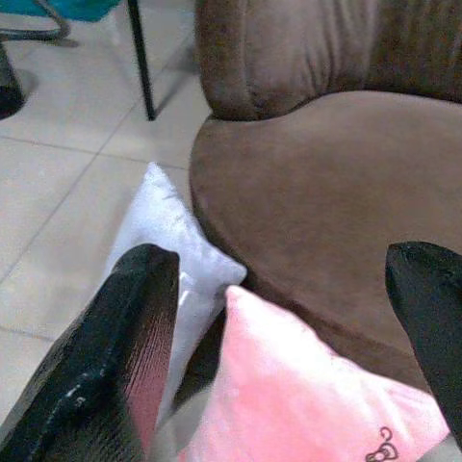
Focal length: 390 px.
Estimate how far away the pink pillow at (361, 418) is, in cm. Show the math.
True size ≈ 25.0 cm
Edge pixels: (217, 376), (439, 441)
Size in pixels = √((439 - 217)² + (441 - 376)²) = 231 px
Depth = focal length · true size / size in pixels = 390 · 25.0 / 231 = 42.2 cm
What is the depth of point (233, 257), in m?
0.503
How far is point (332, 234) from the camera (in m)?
0.468
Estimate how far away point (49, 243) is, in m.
0.913
